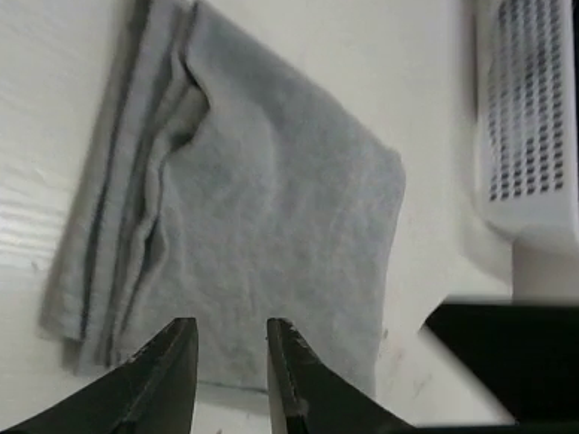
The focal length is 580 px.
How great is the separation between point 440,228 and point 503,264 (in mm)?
217

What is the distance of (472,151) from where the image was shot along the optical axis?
66.9cm

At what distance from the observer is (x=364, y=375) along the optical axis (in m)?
0.35

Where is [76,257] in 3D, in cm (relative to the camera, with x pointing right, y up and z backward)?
(-8.4, -1.6, -22.5)

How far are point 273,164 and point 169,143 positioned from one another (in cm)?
6.4

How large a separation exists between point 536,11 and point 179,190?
1.776 feet

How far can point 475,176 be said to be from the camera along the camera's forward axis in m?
0.67

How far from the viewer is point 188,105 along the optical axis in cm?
25.7

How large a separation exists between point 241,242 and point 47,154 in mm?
99

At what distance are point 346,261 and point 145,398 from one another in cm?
26.4

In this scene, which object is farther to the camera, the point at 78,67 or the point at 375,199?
the point at 375,199

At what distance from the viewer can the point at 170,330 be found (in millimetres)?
128

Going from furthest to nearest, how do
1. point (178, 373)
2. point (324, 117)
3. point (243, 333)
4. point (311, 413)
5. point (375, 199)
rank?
point (375, 199) → point (324, 117) → point (243, 333) → point (178, 373) → point (311, 413)

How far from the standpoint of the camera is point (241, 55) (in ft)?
0.88

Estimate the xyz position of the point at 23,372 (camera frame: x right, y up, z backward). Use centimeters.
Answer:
(-9.8, -5.7, -20.2)

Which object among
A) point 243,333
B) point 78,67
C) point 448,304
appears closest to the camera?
point 448,304

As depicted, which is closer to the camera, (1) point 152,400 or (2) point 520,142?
(1) point 152,400

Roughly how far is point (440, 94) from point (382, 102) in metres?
0.14

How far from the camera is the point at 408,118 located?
1.717 ft

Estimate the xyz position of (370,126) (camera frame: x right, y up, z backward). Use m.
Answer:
(0.062, 0.069, -0.460)

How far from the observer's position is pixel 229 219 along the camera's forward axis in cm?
27.5

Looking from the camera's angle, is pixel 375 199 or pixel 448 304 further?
pixel 375 199

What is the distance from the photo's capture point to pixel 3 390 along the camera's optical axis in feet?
0.64
